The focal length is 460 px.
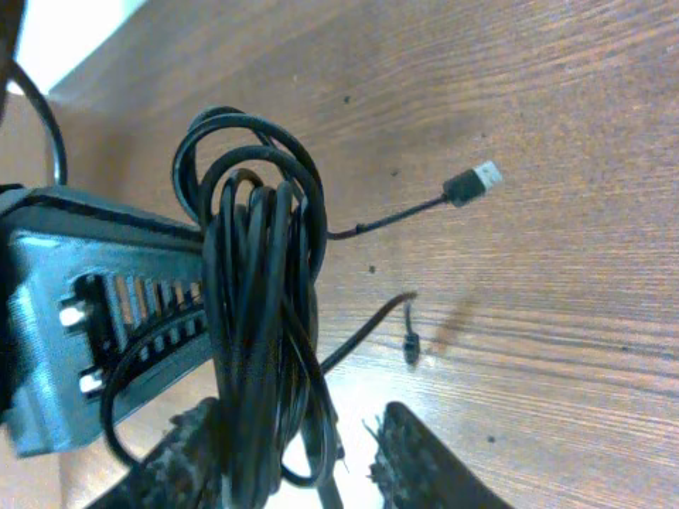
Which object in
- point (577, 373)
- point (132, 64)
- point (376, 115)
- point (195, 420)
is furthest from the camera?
point (132, 64)

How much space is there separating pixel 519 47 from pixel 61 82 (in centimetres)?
81.0

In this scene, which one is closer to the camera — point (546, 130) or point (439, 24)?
point (546, 130)

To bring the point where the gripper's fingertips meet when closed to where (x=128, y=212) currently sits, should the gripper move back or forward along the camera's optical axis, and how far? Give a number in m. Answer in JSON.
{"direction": "forward", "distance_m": 0.039}

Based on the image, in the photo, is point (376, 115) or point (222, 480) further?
point (376, 115)

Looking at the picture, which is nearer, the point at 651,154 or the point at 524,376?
the point at 651,154

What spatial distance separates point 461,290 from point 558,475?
4.73 inches

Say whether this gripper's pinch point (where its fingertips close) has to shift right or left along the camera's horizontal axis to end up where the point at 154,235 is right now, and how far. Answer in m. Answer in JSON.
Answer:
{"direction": "left", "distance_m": 0.046}

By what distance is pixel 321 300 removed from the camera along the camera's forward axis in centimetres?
39.1

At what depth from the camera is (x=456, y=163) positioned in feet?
1.02

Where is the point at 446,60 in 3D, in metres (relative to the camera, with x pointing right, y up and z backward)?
(0.071, 0.131, -0.313)

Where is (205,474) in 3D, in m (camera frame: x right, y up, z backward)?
(-0.023, -0.037, -0.076)

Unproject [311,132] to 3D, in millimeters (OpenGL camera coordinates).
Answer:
(-24, 105, -395)

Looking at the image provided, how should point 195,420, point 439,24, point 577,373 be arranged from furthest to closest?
1. point 439,24
2. point 577,373
3. point 195,420

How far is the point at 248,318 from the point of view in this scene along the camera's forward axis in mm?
102

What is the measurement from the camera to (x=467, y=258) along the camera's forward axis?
0.31 meters

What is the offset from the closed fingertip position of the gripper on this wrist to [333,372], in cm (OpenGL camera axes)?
(0.1, -6.4, -29.0)

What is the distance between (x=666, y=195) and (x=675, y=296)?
5.0 centimetres

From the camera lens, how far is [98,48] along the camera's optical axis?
68.2 cm

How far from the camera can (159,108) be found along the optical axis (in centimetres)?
56.3

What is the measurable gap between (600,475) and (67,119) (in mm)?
883

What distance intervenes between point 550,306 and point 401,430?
0.23 m

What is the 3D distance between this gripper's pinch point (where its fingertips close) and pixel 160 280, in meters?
0.06

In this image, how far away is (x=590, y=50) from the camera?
25.9 cm

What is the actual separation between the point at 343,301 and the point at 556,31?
0.761 ft

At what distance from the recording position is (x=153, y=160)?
0.57 meters

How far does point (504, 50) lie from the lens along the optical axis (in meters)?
0.29
